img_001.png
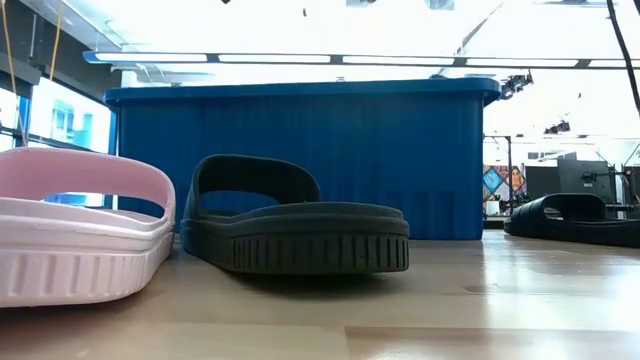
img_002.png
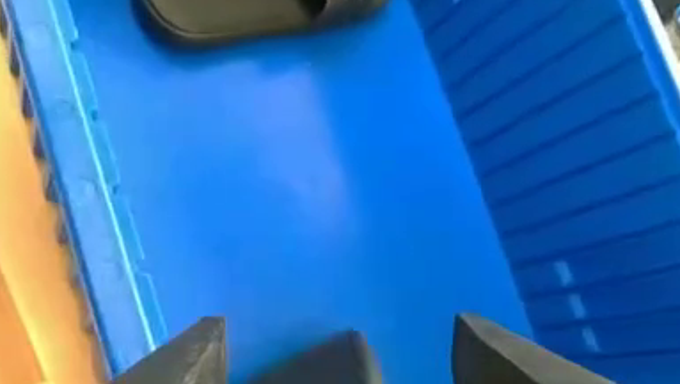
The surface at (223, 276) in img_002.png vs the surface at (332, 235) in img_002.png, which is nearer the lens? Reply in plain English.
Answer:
The surface at (223, 276) in img_002.png, I think.
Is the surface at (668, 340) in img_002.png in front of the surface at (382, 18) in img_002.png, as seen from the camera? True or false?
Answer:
true
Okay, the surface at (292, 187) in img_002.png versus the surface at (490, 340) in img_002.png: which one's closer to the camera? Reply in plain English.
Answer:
The nearer one is the surface at (490, 340) in img_002.png.
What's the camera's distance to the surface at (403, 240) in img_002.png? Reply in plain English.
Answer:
Somewhere near 54.3 cm.
